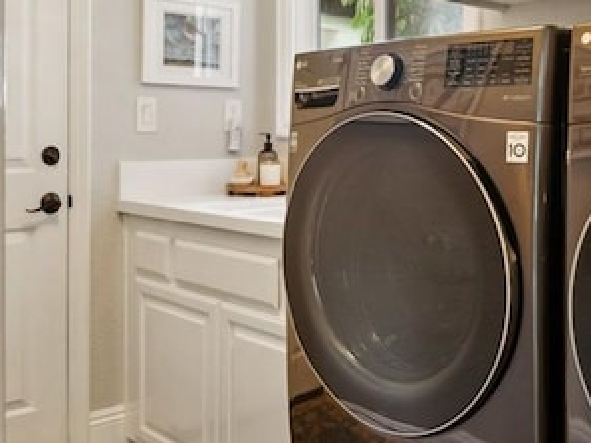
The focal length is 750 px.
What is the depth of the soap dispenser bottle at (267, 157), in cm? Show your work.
Edges: (269, 133), (269, 188)
Real size ≈ 20.7 cm
Size in pixels = 188 − 133 = 55 px
Depth = focal length × real size ÷ size in pixels = 750 × 20.7 ÷ 55 = 282.3 cm
